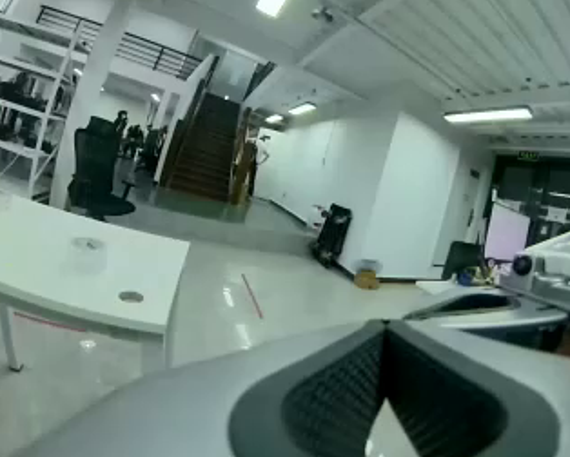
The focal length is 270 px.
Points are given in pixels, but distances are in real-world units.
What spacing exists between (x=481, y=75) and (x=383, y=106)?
135.1cm

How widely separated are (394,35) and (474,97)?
4.407 feet

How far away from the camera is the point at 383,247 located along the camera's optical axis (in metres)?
3.250

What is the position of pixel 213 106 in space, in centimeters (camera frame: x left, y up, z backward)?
(174.3, 268.3, -610.3)

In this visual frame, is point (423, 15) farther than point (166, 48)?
No

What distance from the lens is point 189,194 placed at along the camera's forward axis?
4863 millimetres

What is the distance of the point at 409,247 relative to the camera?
11.038 ft

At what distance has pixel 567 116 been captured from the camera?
1847mm

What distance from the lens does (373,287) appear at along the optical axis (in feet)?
10.322

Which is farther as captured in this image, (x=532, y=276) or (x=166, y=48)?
(x=166, y=48)

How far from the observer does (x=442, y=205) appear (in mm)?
3373

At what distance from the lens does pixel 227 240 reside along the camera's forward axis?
3.718 m

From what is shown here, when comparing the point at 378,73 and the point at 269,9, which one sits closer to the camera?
the point at 269,9

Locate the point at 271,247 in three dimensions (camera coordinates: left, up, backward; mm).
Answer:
(187, -258, -3876)

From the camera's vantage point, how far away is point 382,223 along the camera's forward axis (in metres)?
3.164

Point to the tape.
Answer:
[82, 249]

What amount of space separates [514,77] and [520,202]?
226.1 cm

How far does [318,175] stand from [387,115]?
170.8 centimetres
